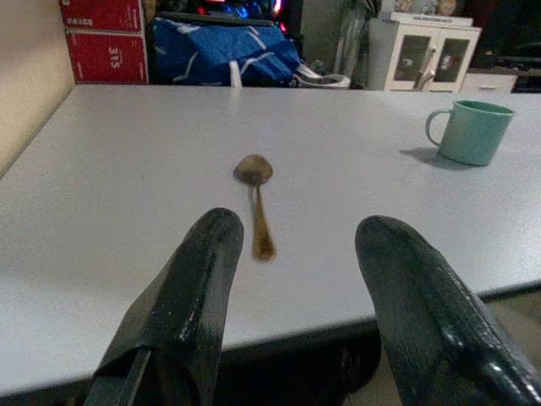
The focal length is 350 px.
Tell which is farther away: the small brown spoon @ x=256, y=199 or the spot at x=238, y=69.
The spot at x=238, y=69
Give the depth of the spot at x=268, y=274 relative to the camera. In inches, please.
10.6in
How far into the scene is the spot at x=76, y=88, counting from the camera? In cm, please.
66.2cm
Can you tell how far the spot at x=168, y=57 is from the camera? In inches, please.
31.1in
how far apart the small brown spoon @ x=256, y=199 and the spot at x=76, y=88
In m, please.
0.521m
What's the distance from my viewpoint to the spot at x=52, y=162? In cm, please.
40.0cm
